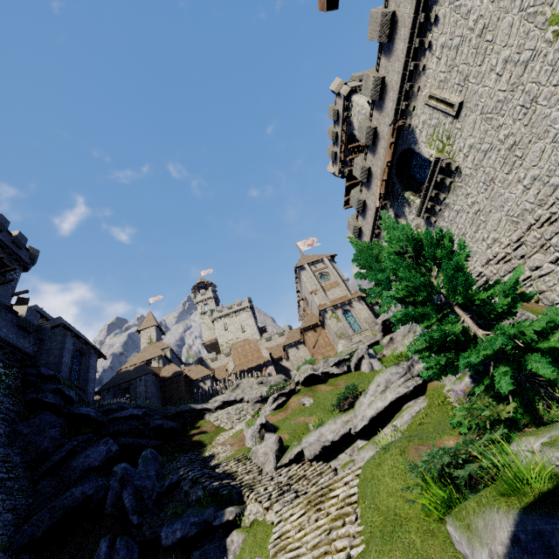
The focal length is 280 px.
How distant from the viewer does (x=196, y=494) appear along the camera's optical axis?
1420 centimetres

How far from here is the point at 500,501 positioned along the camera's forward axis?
4.08 metres

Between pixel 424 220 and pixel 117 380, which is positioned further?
pixel 117 380

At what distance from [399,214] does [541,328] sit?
16641 millimetres

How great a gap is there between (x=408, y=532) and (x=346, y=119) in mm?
37229

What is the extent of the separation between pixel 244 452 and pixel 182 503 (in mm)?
4537

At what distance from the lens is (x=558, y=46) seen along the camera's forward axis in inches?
392

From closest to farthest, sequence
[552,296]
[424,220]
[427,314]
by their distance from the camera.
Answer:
[427,314] → [552,296] → [424,220]

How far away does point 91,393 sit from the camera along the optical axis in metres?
27.4

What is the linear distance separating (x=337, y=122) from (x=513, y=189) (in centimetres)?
2715

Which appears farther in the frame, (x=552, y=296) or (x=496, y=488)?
(x=552, y=296)

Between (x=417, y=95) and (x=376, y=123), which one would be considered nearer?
(x=417, y=95)

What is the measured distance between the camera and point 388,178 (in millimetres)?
20984

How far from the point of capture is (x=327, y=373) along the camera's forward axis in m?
25.5

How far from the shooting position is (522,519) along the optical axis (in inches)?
144

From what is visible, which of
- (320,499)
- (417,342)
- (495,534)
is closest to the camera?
(495,534)

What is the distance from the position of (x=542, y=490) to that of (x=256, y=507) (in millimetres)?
11557

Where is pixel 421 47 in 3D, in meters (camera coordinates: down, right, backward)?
(-12.51, 7.66, -15.08)

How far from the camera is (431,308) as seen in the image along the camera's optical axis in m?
8.44

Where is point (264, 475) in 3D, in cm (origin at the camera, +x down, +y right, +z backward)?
(1048, -82, -1494)

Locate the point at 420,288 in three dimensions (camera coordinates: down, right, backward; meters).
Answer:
(0.27, 4.21, -8.34)

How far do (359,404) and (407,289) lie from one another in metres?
6.97

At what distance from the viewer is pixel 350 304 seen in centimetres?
3947
